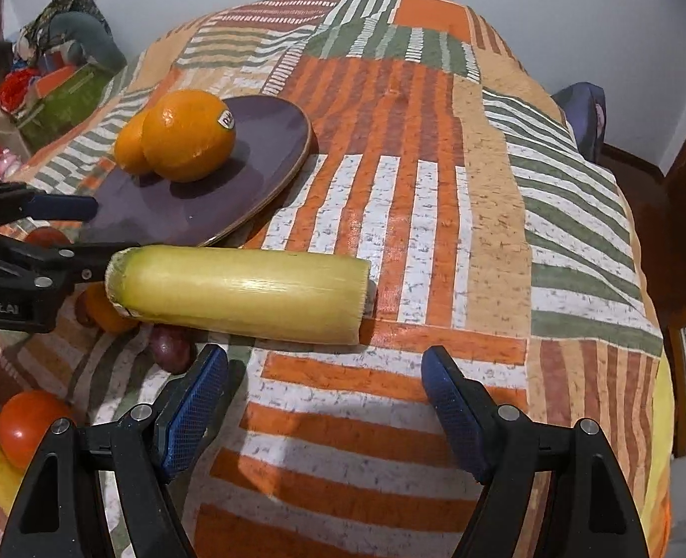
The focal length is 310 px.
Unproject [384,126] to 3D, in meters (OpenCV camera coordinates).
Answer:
(0.031, -0.108, 0.201)

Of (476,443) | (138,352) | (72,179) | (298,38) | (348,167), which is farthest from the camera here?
(298,38)

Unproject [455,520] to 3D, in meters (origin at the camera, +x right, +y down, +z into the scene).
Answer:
(0.042, 0.086, 0.080)

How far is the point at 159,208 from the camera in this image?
7.41 inches

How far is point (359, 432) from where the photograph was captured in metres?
0.10

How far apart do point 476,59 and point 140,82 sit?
50.5 centimetres

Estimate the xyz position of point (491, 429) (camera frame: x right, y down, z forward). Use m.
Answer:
(0.039, 0.039, 0.066)

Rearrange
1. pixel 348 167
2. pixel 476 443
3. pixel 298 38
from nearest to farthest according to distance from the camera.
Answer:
pixel 476 443 → pixel 348 167 → pixel 298 38

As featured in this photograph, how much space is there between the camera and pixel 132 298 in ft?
0.35

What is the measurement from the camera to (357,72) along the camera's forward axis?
26.6 cm

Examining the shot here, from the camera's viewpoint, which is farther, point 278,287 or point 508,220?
point 508,220

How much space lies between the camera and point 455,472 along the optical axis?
91 mm

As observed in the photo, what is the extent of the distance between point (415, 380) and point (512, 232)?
0.09 metres

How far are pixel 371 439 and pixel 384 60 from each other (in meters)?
0.34

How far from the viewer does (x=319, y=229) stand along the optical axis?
0.508 feet

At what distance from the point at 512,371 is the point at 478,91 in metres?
0.29

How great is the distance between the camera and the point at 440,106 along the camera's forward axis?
24.7 cm

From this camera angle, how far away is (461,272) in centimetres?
13.5

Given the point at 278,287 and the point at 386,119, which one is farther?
the point at 386,119

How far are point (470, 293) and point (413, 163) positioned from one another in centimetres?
9.3

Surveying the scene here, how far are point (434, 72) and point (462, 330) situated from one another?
0.28 meters

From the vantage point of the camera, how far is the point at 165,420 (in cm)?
6.5

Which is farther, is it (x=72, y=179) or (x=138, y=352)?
(x=72, y=179)
